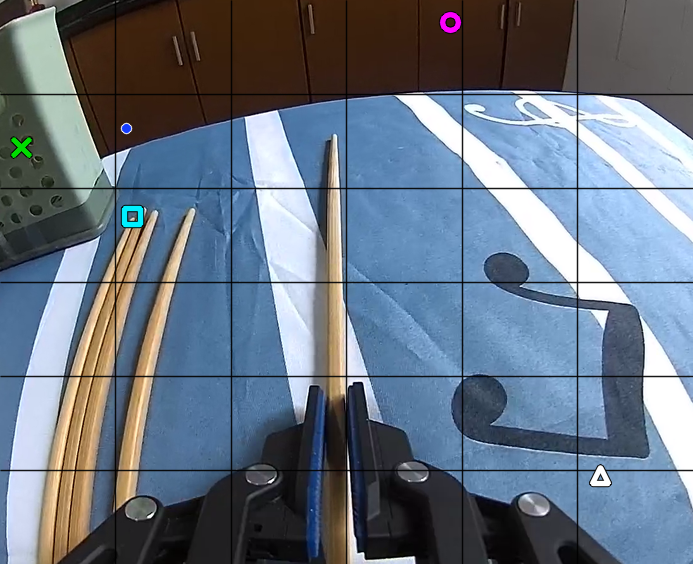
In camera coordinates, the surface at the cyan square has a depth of 214 millimetres.
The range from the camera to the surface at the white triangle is 101 millimetres.
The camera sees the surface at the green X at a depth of 148 millimetres.
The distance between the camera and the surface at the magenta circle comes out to 1155 millimetres.
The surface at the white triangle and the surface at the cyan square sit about 269 millimetres from each other.
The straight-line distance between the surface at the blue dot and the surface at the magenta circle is 1205 millimetres.
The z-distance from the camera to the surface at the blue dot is 1131 millimetres.
